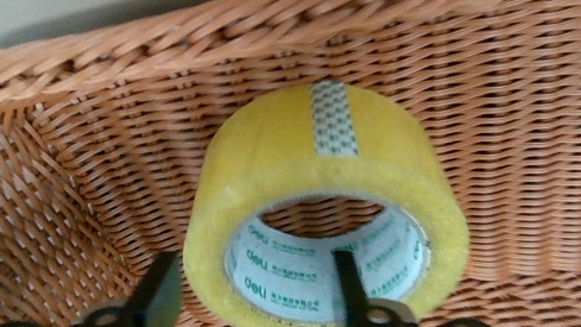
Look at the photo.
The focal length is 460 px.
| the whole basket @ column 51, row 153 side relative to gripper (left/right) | Left |
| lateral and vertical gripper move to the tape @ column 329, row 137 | 2.7 cm to the right / 4.8 cm up |
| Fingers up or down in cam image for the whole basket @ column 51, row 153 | Up |
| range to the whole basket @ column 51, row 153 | 21.5 cm |
